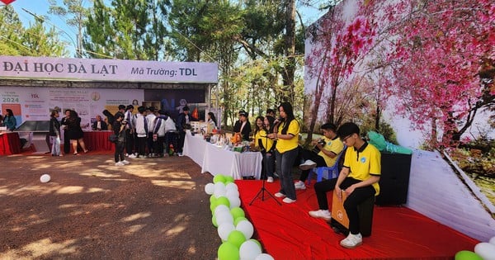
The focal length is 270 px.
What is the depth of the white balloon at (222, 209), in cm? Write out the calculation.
Edge pixels: (212, 212), (229, 207)
Actual span ≈ 19.2 cm
Apparent span = √((229 - 212)² + (212 - 207)²) = 18 px
Distance = focal length × actual span / apparent span = 270 × 19.2 / 18 = 288.0 cm
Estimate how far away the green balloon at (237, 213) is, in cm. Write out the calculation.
Edge pixels: (231, 214), (244, 211)
Actual span ≈ 14.2 cm
Apparent span = √((244 - 231)² + (214 - 211)²) = 13 px
Distance = focal length × actual span / apparent span = 270 × 14.2 / 13 = 294.9 cm
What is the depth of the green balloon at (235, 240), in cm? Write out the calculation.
Edge pixels: (229, 232), (244, 241)
Actual span ≈ 15.0 cm
Apparent span = √((244 - 229)² + (241 - 232)²) = 17 px
Distance = focal length × actual span / apparent span = 270 × 15.0 / 17 = 238.2 cm
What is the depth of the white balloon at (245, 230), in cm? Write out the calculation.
Edge pixels: (238, 222), (253, 235)
Actual span ≈ 18.6 cm
Apparent span = √((253 - 238)² + (235 - 222)²) = 20 px
Distance = focal length × actual span / apparent span = 270 × 18.6 / 20 = 251.1 cm
